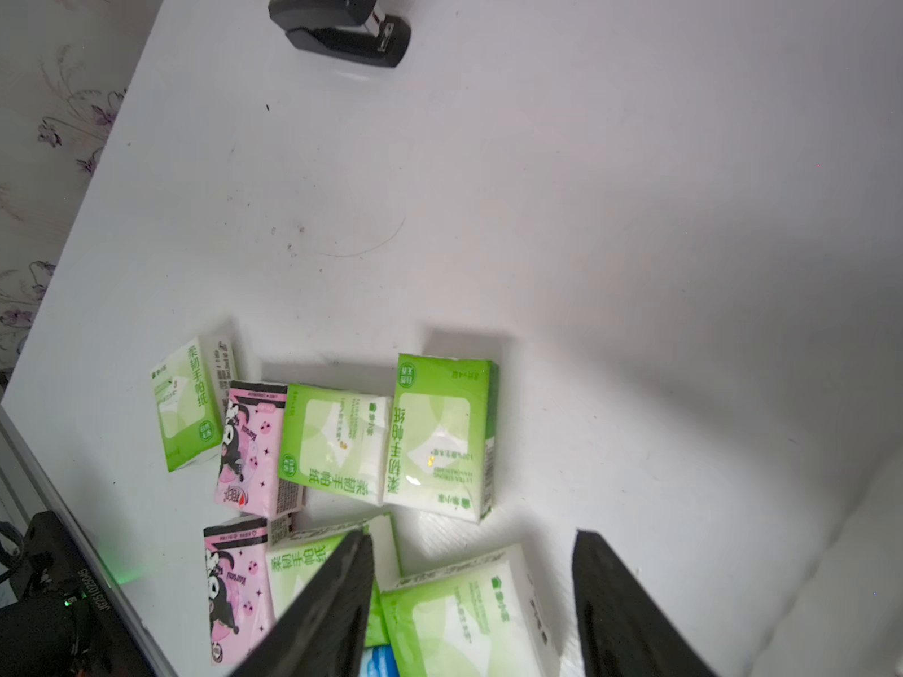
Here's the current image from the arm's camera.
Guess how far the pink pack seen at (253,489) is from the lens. ~225 millimeters.
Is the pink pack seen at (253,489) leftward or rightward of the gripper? Left.
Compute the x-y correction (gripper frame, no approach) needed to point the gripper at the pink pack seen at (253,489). 125 millimeters left; 88 millimeters down.
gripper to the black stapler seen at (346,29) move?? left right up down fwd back 79 millimeters left; 146 millimeters up; 246 millimeters forward.
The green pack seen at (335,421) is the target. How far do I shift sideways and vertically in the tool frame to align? 70 millimeters left; 44 millimeters down.
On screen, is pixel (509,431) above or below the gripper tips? Above.
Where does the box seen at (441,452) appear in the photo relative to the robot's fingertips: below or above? Above.
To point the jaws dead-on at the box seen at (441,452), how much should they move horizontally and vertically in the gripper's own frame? 11 millimeters left; 41 millimeters down.
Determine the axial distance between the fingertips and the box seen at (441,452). ~78 millimeters.
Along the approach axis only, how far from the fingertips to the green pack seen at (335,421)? ~103 millimeters.
